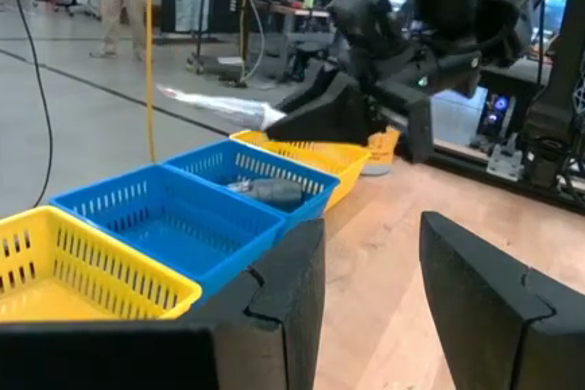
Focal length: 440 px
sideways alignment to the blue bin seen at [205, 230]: 13 centimeters left
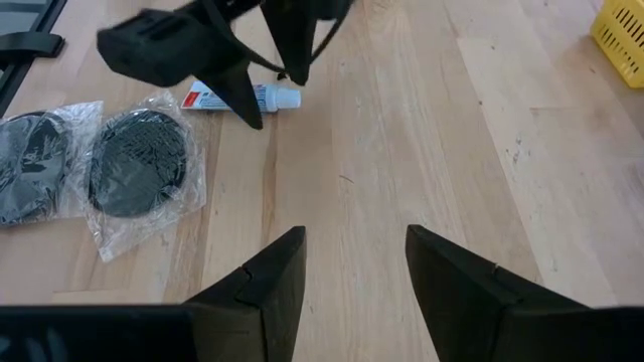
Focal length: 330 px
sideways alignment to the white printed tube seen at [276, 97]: 5 centimeters left
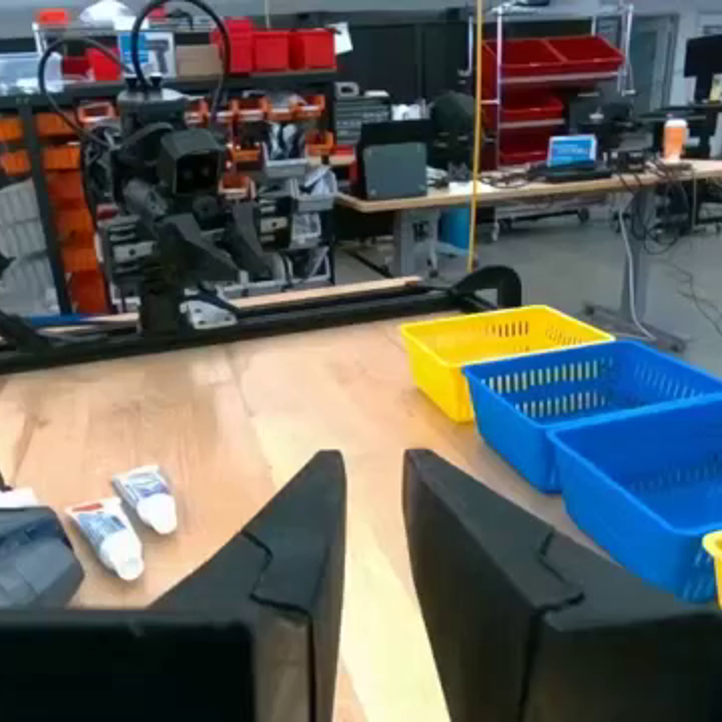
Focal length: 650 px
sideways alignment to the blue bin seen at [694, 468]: 24 centimeters right
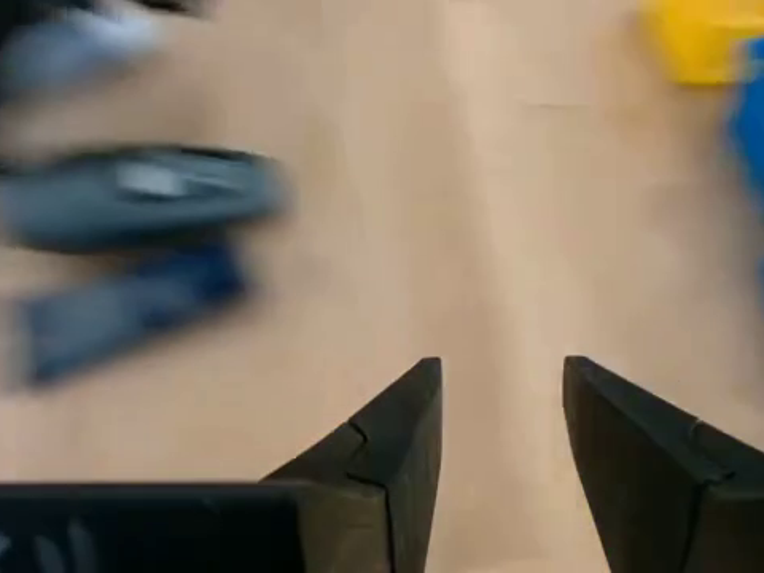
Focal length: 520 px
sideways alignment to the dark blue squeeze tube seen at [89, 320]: 16 centimeters left
